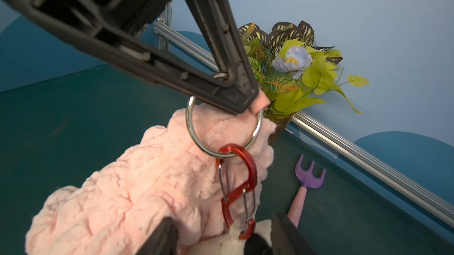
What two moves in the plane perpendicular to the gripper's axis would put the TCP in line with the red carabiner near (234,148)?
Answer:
7 millimetres to the right, then 34 millimetres up
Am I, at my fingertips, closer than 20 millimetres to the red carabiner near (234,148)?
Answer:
no
